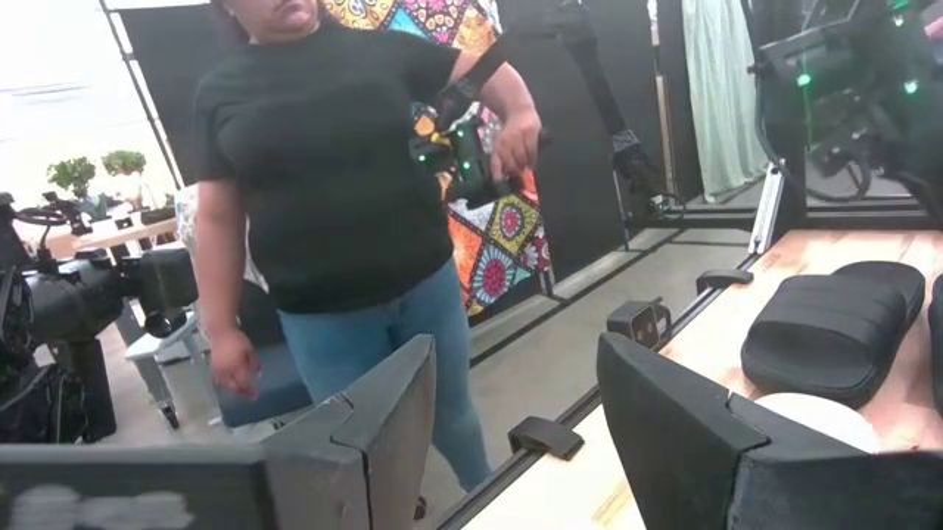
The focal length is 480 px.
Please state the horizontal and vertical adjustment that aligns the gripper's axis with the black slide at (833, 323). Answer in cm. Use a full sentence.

In the gripper's frame, pointing the fingers straight at the black slide at (833, 323) calls for a shift of 26.6 centimeters right and 11.3 centimeters down.

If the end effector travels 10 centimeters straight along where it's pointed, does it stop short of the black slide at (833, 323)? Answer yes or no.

Yes

